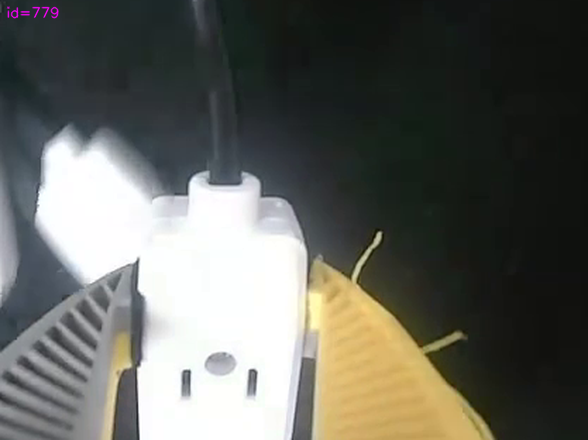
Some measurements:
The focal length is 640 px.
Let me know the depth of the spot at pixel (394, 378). About 4.0 in
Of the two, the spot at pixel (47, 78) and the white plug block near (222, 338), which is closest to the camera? The white plug block near (222, 338)
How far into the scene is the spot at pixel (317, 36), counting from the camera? About 7.4 in
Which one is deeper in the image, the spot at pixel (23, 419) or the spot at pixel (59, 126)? The spot at pixel (59, 126)
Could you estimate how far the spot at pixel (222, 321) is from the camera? About 4.9 in
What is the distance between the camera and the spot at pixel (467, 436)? About 3.5 in
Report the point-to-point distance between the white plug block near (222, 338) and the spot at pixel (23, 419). About 1.9 in
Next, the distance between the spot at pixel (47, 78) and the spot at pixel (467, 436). About 6.0 in
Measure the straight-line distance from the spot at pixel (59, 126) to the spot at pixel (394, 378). About 5.3 in
